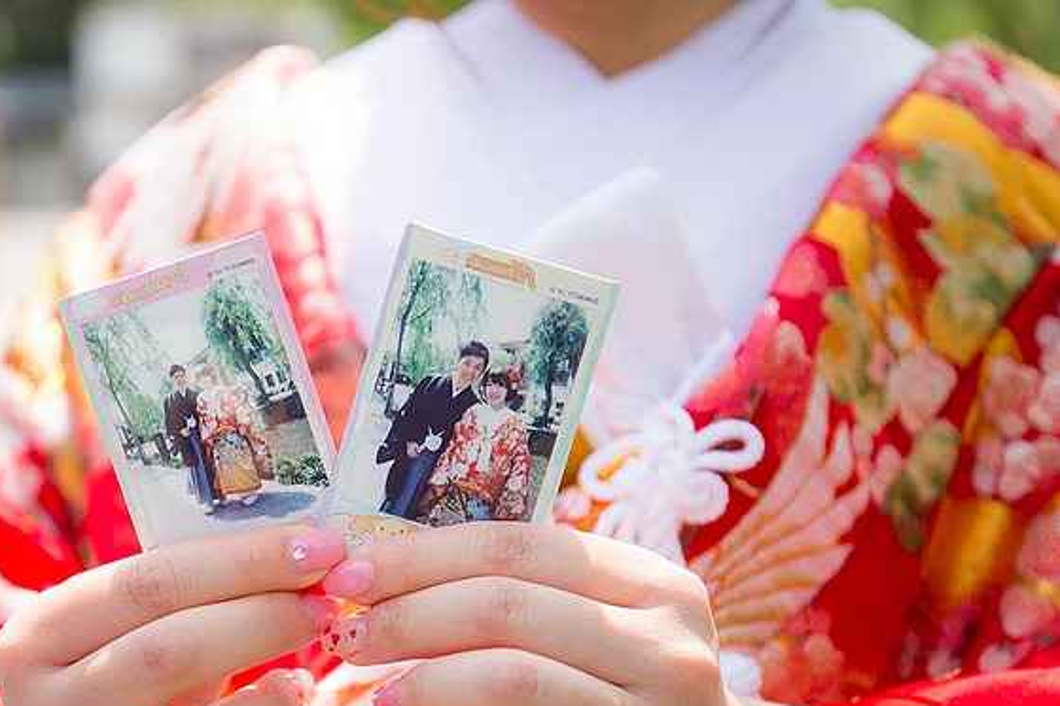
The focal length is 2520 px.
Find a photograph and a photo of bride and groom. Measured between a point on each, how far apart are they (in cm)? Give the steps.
Photograph: pixel (203, 394), depth ≈ 65.8 cm
Photo of bride and groom: pixel (464, 394), depth ≈ 65.8 cm
Gap in the image plane ≈ 6.8 cm
Depth gap = 65.8 - 65.8 = 0.0 cm
Distance = sqrt(gap in the image plane^2 + depth gap^2) = sqrt(6.8^2 + 0.0^2) = 6.8 cm
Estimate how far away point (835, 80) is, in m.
0.778
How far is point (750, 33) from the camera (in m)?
0.790
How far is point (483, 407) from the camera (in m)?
0.658
